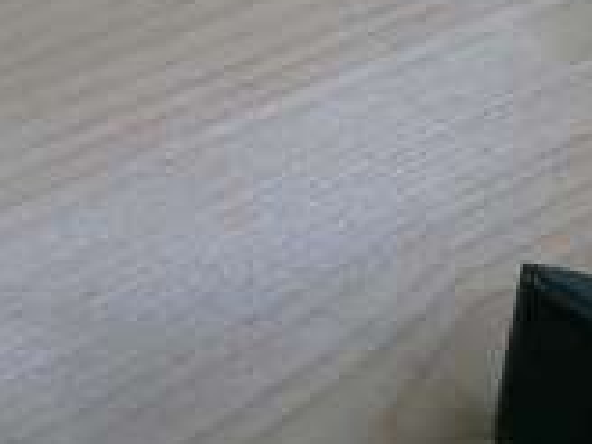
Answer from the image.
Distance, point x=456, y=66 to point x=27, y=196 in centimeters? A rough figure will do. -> About 8 cm
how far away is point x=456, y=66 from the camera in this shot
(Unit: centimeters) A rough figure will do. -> About 14 cm
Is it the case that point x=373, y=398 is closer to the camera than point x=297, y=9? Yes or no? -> Yes
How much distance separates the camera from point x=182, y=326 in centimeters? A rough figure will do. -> About 11 cm
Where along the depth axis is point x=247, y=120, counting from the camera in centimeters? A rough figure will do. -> About 13 cm
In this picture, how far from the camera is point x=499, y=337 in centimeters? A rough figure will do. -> About 12 cm
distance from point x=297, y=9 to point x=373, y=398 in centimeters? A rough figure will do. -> About 7 cm
